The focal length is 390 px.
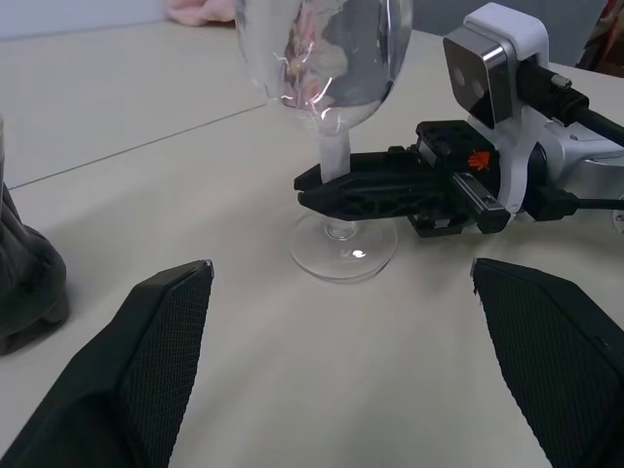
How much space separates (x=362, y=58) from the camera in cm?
15.1

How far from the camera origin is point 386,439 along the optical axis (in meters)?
0.155

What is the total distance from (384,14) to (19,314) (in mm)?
185

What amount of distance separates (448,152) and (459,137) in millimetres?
20

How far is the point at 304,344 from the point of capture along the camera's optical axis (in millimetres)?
187

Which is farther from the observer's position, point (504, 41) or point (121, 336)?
point (504, 41)

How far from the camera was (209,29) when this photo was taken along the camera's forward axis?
2.134 feet

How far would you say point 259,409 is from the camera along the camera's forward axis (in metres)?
0.161

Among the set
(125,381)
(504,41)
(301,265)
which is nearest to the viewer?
(125,381)

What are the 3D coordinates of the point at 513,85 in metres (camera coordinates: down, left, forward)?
(-0.067, -0.089, 0.167)

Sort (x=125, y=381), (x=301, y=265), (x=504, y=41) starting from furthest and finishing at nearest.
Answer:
(x=301, y=265), (x=504, y=41), (x=125, y=381)

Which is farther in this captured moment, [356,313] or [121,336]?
[356,313]

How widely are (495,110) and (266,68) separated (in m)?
0.105

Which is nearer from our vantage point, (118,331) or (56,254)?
(118,331)

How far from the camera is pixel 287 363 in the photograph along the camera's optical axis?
0.179 meters

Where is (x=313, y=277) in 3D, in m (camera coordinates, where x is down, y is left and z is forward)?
(0.023, -0.001, 0.222)

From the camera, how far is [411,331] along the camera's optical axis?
0.198 m

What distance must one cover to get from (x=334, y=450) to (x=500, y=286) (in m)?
0.101

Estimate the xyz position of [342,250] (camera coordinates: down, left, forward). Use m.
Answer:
(0.008, -0.020, 0.239)

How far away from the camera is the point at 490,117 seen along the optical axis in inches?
7.17

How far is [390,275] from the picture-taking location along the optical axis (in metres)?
0.226

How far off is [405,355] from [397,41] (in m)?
0.140
